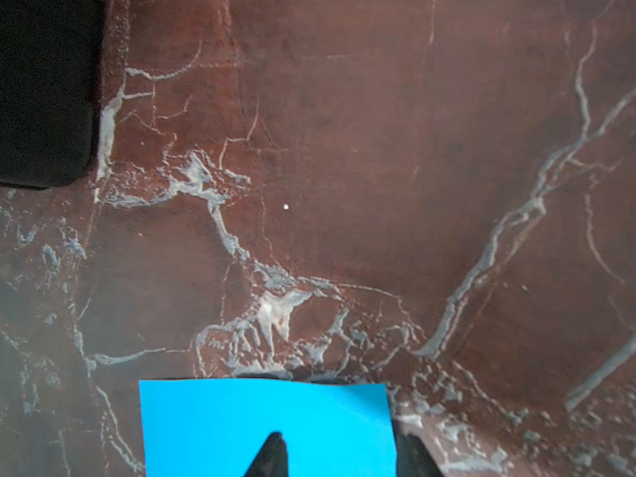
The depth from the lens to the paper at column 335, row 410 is 4.8 in.
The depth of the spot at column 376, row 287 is 4.7 in.
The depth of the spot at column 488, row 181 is 4.2 in.
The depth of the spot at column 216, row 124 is 6.0 in.
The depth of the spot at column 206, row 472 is 5.7 in.
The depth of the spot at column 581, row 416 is 3.6 in.
